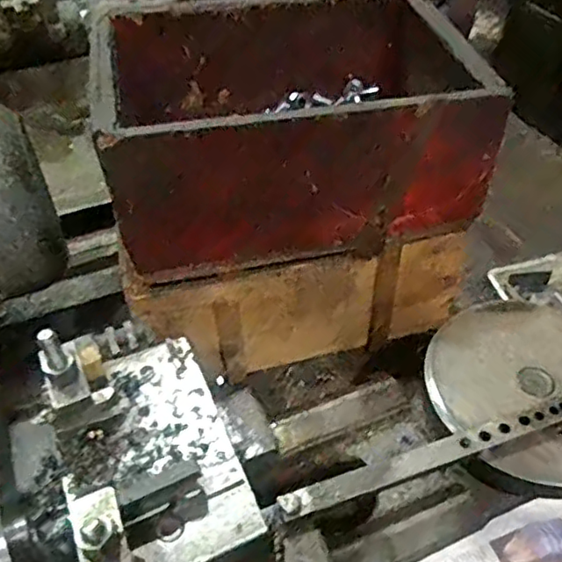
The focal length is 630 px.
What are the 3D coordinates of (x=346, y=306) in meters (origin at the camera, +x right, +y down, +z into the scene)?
(0.071, 0.028, 0.684)

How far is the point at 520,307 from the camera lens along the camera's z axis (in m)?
0.584

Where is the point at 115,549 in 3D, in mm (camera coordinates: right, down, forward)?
(-92, 149, 352)

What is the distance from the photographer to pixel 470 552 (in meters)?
0.536

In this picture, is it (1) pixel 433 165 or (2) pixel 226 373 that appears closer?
(1) pixel 433 165

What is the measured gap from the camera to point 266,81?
723mm

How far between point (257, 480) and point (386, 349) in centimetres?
27.4

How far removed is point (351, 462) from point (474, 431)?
0.113 m

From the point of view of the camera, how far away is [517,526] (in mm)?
547

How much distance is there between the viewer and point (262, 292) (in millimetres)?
635

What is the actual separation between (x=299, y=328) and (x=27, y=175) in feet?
1.016

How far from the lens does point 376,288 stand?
671mm

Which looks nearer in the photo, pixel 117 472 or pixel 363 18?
pixel 117 472

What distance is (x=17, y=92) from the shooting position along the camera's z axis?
54.75 inches

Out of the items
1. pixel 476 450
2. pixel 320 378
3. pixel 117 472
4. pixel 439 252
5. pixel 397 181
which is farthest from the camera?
pixel 320 378

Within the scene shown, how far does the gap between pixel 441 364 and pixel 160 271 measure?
267 mm

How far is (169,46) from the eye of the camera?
678 mm

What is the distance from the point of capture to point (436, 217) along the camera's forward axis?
619 mm

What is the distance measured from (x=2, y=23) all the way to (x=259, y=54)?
0.563 meters

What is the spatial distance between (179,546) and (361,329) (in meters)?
0.371

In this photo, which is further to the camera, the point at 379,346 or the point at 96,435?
the point at 379,346

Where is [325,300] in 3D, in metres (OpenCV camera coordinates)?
(0.048, 0.021, 0.671)

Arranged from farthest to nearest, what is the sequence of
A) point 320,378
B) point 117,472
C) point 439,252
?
point 320,378 > point 439,252 > point 117,472
